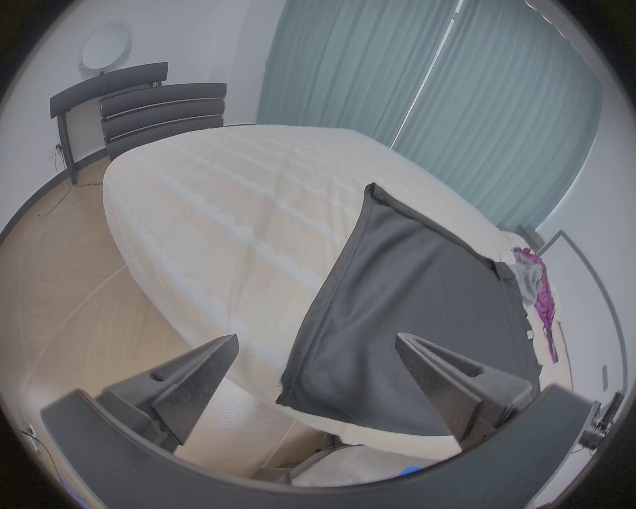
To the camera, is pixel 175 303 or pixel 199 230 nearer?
pixel 175 303

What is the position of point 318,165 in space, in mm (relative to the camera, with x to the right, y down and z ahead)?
(1, -198, 359)

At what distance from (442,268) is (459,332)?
0.366 feet

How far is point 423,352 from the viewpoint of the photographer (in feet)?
0.215

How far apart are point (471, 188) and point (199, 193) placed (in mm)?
1910

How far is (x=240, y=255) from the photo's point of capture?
158mm

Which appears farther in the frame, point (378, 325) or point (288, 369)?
point (378, 325)

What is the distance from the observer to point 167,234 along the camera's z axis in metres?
0.146

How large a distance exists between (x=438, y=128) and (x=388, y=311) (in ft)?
5.600

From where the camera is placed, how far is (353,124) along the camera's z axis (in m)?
1.364

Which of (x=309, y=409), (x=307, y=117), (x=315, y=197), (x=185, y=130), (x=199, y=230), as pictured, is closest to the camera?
(x=309, y=409)

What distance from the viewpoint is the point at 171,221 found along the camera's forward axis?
6.09 inches

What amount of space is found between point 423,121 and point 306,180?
1553mm

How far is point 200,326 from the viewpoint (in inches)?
5.15

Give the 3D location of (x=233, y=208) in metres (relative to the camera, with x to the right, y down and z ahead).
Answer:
(-0.102, -0.056, 0.192)

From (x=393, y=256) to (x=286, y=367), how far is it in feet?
0.611

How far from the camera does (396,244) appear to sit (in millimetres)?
246

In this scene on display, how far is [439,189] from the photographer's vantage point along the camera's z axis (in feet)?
2.452

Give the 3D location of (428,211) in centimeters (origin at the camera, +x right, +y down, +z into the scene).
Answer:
(30.7, -11.9, 41.8)

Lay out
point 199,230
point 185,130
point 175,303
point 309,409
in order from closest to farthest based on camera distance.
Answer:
1. point 309,409
2. point 175,303
3. point 199,230
4. point 185,130

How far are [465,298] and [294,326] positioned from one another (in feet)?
0.908

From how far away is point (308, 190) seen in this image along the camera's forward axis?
0.271m

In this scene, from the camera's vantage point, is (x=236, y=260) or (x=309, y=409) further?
(x=236, y=260)
